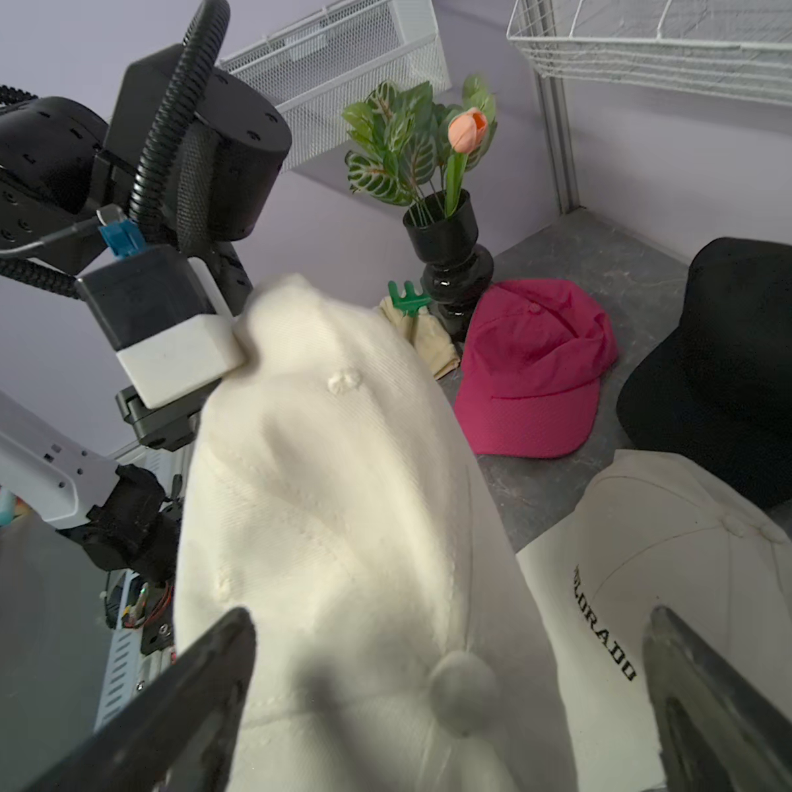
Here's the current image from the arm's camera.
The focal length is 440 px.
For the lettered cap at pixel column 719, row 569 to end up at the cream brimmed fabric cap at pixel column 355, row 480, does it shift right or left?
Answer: Left.
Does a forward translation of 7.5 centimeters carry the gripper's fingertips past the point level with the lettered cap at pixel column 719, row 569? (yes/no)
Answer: No.
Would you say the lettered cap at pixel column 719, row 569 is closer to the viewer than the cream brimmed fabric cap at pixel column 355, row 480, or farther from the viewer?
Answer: Farther.
